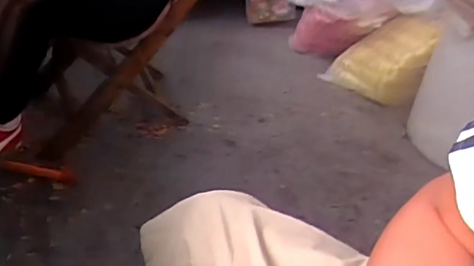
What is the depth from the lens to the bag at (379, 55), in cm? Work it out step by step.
Edges: (333, 61), (415, 95)
Physical size across the view ≈ 28.0 cm
Size in pixels = √((415 − 333)² + (95 − 61)²) = 89 px
Focal length ≈ 500 px
Distance = focal length × physical size / size in pixels = 500 × 28.0 / 89 = 157.3 cm
